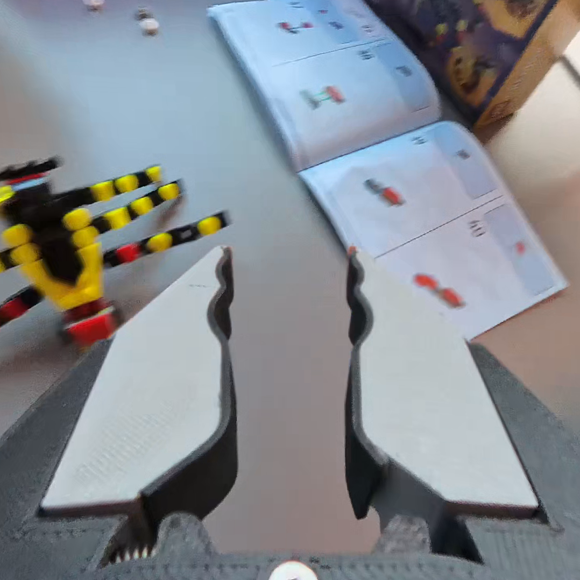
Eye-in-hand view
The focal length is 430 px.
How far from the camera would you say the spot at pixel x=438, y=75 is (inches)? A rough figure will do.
About 11 inches.

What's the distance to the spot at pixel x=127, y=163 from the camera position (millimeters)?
255 millimeters, roughly.

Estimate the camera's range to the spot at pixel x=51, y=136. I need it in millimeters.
Depth: 256 millimeters.

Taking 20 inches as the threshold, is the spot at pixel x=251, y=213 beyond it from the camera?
No

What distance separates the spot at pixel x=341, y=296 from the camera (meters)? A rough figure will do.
0.24 meters from the camera.

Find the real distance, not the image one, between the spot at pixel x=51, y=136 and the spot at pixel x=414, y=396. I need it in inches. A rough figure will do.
I get 10 inches.

